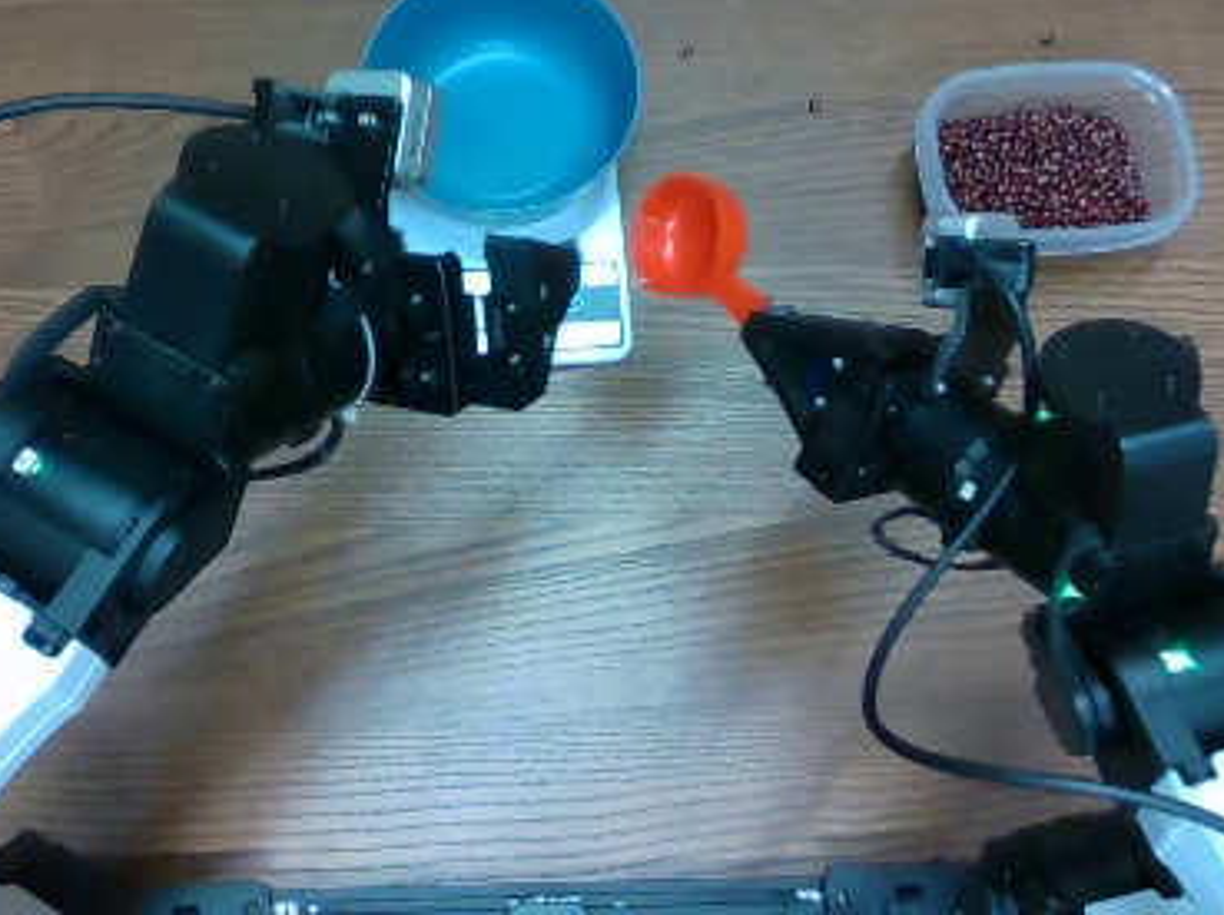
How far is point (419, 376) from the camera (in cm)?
58.5
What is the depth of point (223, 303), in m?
0.458
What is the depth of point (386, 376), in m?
0.582
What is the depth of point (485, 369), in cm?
59.1
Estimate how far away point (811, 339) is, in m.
0.707
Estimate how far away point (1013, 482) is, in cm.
63.0
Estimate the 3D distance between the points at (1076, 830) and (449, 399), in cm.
38.0
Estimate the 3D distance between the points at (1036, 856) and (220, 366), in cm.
46.7
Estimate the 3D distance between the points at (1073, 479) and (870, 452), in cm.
10.0
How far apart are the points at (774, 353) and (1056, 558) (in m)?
0.172
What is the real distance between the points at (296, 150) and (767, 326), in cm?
31.8
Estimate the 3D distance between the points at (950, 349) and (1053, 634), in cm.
15.4
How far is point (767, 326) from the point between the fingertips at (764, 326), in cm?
0.8
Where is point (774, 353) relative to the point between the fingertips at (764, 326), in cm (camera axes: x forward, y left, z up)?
-1.3, -0.2, -1.3
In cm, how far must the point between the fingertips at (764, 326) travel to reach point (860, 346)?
7.6
